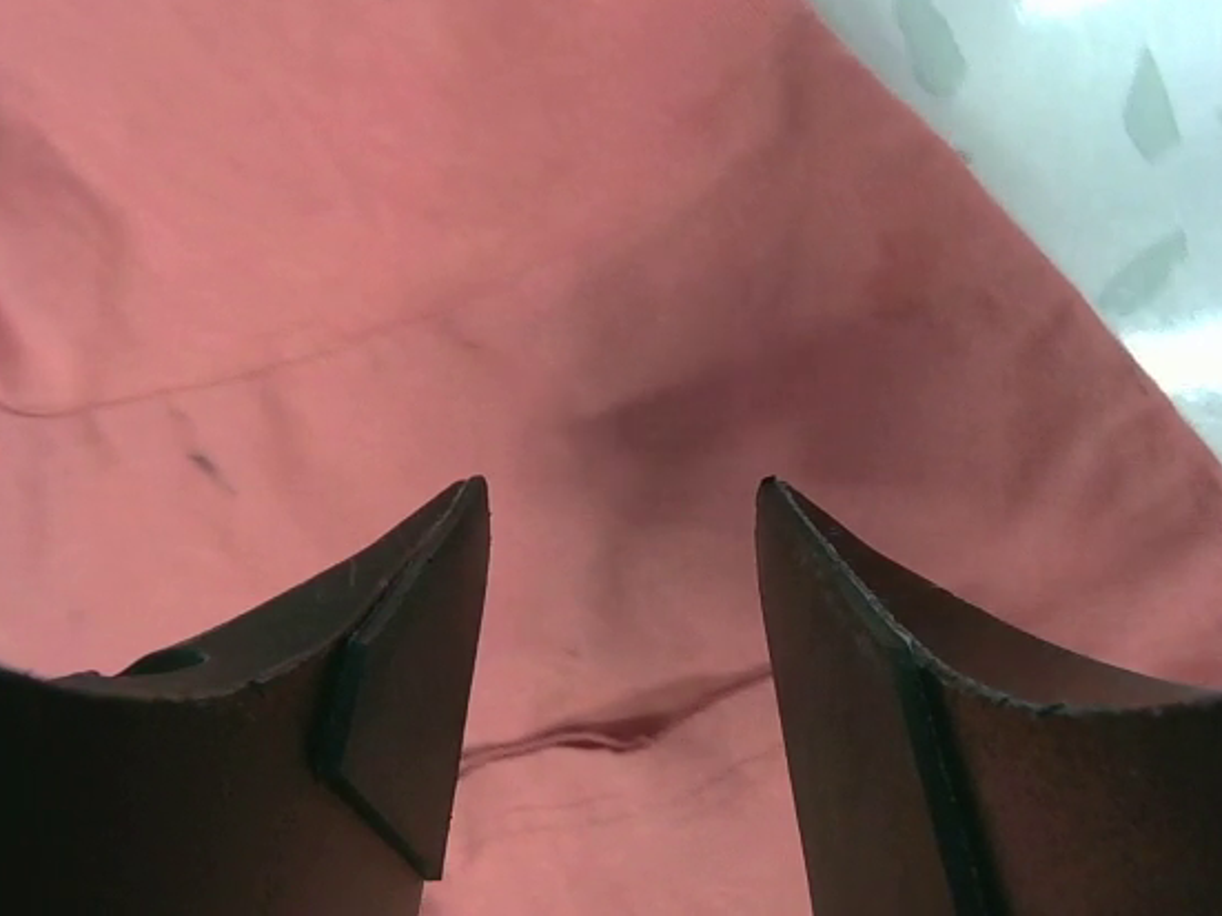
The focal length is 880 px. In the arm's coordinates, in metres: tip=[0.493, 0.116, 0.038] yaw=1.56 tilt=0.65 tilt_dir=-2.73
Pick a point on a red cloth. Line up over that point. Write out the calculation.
Red cloth: pixel (457, 163)
Going straight down, the gripper lands at: (653, 460)
Error right in the picture ~ -0.037 m
Error up in the picture ~ 0.056 m
Picture right, in the arm's axes = (cos(yaw), sin(yaw)) = (cos(1.56), sin(1.56)) = (0.011, 1.000)
Picture up, in the arm's axes = (-sin(yaw), cos(yaw)) = (-1.000, 0.011)
Move = error right * picture right + error up * picture up = -0.037 * (0.011, 1.000) + 0.056 * (-1.000, 0.011) = (-0.056, -0.036) m
New position = tip + move = (0.493, 0.116) + (-0.056, -0.036) = (0.437, 0.080) m
Length of the move = sqrt((-0.056)**2 + (-0.036)**2) = 0.067 m
Lined up already (within 0.02 m)? 0.067 >= 0.02, so no
